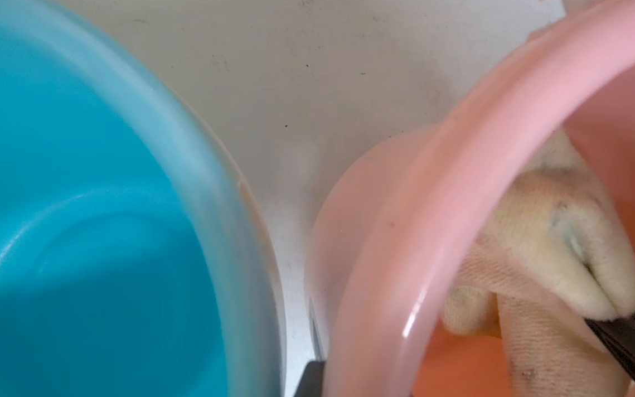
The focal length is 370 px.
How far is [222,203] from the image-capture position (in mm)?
94

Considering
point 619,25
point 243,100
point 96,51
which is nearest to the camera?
point 619,25

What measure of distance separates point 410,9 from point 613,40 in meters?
0.282

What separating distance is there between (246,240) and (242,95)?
21.3cm

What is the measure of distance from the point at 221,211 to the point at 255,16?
24.4cm

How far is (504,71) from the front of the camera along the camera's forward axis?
0.061 metres

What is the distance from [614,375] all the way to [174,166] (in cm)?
16.4

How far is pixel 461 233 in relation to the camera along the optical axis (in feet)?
0.194

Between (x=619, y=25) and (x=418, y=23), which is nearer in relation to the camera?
(x=619, y=25)

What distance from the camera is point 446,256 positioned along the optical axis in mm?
60

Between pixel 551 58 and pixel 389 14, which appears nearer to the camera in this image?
pixel 551 58

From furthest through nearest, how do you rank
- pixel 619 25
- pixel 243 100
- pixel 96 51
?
pixel 243 100 > pixel 96 51 > pixel 619 25

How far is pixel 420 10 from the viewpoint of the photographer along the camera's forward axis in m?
0.305

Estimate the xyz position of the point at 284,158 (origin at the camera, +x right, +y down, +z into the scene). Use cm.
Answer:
(-2.4, -2.9, 28.7)

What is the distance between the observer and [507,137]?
5.7 centimetres

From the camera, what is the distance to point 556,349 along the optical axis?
13.7cm

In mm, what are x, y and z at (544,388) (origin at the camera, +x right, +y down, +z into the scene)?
(87, 67, 139)

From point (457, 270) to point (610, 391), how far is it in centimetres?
12.3

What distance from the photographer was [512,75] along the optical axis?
6.0 cm

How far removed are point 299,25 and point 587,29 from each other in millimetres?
268

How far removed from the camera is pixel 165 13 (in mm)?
289

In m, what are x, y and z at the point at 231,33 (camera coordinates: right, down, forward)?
(-0.066, -0.121, 0.291)

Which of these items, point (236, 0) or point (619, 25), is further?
point (236, 0)
